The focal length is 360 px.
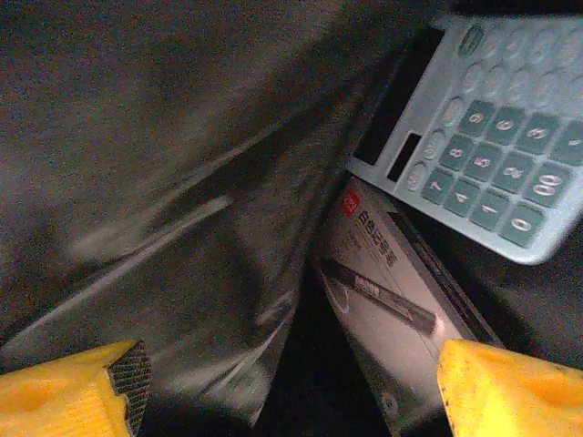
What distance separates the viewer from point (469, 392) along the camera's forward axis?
0.259ft

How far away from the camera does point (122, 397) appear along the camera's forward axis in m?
0.081

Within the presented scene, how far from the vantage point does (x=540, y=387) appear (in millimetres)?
71

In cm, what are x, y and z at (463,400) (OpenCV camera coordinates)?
(4.0, 4.1, 8.2)

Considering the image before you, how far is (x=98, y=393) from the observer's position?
0.072 m

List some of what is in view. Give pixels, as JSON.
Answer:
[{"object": "pale blue-grey push-button calculator", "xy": [474, 137]}, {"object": "pen", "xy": [392, 300]}]

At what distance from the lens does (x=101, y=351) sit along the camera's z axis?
8.4 cm

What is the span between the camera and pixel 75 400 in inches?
2.57

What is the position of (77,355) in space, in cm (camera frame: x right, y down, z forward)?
(-4.9, 3.1, 8.2)

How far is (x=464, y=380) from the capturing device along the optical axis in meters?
0.081

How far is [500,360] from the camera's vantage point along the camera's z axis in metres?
0.078
